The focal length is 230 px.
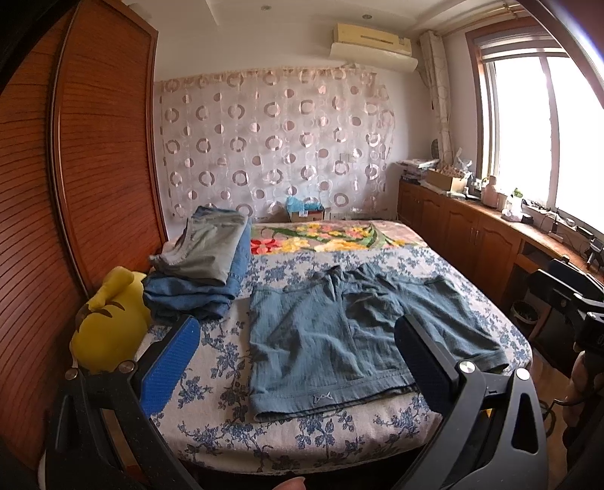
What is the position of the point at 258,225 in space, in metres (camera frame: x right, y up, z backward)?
(-0.237, 0.183, -1.470)

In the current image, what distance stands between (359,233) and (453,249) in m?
0.819

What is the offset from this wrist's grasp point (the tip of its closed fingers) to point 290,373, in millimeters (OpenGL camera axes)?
(-6, -109, -129)

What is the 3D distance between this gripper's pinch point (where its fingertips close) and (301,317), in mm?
231

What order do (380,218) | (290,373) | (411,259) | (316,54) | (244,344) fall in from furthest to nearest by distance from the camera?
(380,218) → (316,54) → (411,259) → (244,344) → (290,373)

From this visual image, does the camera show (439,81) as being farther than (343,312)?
Yes

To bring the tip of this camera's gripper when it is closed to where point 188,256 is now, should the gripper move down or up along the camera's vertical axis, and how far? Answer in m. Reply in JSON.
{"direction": "up", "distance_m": 0.032}

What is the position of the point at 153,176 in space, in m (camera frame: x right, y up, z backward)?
(-0.742, 0.409, -1.016)

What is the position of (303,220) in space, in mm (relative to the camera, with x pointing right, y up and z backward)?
(68, 285, -1952)

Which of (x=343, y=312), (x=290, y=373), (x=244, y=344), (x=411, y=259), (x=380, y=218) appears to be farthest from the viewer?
(x=380, y=218)

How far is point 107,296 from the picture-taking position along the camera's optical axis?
466 millimetres

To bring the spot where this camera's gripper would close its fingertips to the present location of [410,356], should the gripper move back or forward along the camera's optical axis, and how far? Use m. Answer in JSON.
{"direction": "back", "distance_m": 0.046}

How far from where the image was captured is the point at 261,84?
1.624 metres

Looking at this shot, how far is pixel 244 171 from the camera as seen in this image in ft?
6.397

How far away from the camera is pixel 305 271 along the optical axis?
1.663ft

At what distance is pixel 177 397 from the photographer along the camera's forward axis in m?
0.225

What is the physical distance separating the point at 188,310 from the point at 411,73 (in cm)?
264.3

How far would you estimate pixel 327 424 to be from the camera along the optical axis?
0.666 ft

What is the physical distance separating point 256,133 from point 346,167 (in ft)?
2.851

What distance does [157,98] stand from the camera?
1.529 metres

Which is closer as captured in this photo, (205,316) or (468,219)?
(205,316)

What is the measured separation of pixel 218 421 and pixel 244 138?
2043mm

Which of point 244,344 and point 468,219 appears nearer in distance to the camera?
point 244,344

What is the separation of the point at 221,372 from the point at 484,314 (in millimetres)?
465

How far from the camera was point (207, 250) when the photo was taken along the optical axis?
0.376 meters

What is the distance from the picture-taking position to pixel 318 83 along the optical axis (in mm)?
1659

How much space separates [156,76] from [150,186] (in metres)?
1.515
